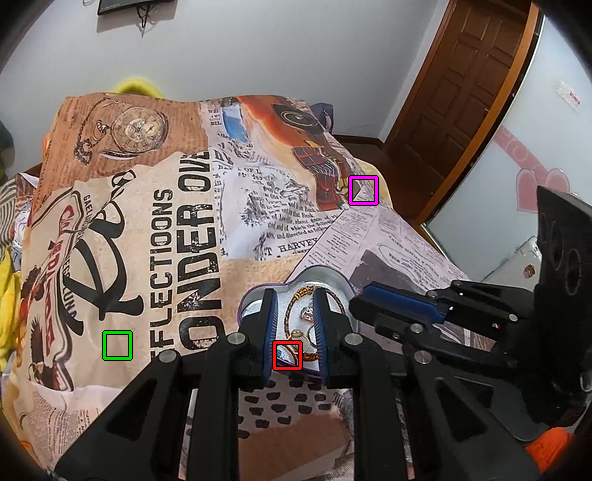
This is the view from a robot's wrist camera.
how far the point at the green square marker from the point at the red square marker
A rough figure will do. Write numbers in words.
Five inches.

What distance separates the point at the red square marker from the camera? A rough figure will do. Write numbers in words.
Six inches.

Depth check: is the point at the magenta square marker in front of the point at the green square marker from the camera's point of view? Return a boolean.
False

